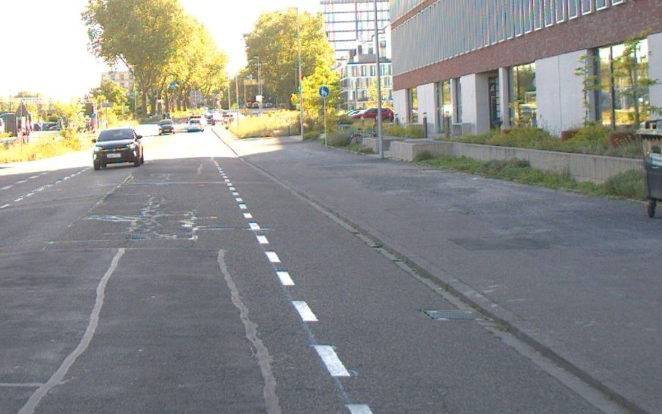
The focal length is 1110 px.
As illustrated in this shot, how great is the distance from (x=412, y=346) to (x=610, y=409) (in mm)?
1794

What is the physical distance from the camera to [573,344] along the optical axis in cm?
789

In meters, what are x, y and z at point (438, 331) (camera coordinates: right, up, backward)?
(0.79, -0.88, -8.43)

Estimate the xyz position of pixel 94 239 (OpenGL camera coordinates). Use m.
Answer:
(-3.16, -0.42, -14.70)

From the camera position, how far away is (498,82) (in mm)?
48910

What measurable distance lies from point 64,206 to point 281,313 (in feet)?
44.1

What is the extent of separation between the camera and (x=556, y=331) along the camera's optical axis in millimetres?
8393

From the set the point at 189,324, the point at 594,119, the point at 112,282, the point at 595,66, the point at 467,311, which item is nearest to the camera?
the point at 189,324

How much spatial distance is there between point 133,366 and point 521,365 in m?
2.50

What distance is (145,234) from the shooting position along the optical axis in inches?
599

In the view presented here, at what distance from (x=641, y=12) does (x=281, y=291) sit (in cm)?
2085

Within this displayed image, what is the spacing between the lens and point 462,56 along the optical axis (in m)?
51.8

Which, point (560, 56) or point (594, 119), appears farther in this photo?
point (560, 56)

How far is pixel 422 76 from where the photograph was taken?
6359cm

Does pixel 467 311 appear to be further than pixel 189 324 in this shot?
Yes

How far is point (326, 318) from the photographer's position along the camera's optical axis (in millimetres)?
8756

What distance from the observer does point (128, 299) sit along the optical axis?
30.7ft

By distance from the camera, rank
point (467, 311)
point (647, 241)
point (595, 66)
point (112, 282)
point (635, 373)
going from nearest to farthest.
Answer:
point (635, 373), point (467, 311), point (112, 282), point (647, 241), point (595, 66)

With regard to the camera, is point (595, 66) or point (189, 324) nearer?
point (189, 324)

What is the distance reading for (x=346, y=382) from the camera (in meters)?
6.76

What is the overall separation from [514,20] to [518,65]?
1696mm

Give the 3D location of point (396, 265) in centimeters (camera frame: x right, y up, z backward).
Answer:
(70, -59, -1217)

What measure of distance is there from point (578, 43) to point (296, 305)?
1034 inches
